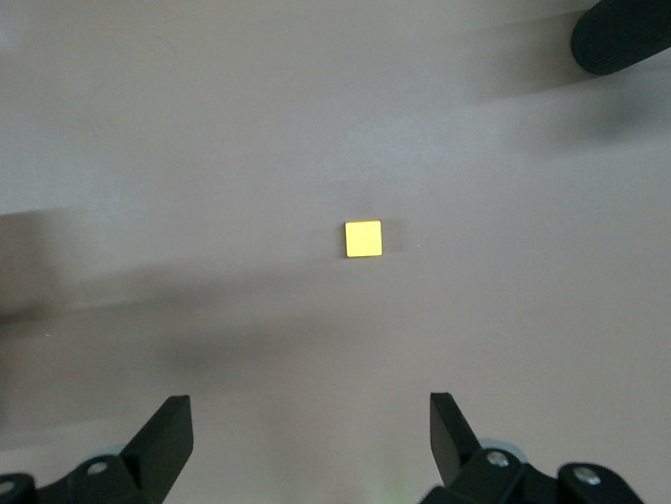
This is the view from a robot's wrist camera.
Estimate how far from the lens point x=98, y=81 is.
Point x=98, y=81 has a depth from the camera of 607 millimetres.
is point x=276, y=96 further away than 1000 millimetres from cam
No.
Let me know the depth of point x=26, y=53.
Point x=26, y=53 is at a depth of 603 millimetres.
